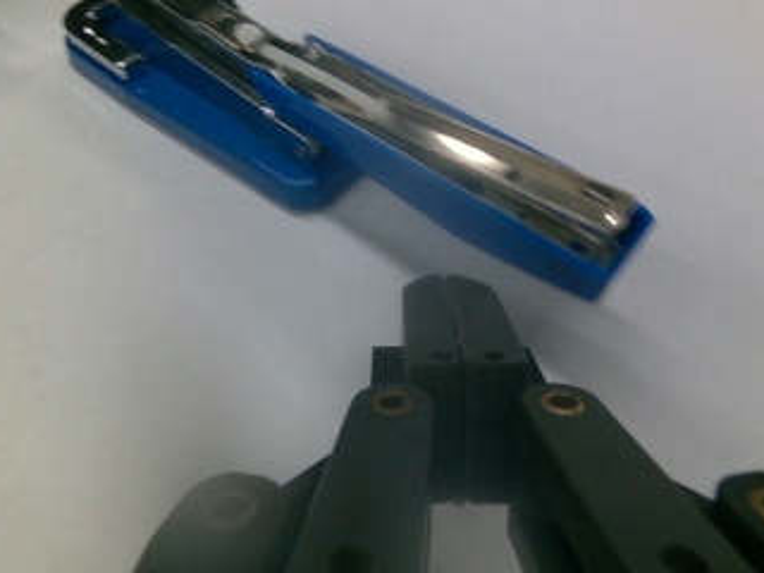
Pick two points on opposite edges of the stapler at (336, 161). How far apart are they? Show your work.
Physical span ~ 4.5 cm
Edge pixels: (312, 210), (382, 72)
Span in the image = sqrt((382 - 312)**2 + (210 - 72)**2) = 155 px
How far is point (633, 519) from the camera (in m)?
0.049
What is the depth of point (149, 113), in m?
0.177
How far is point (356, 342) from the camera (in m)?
0.138
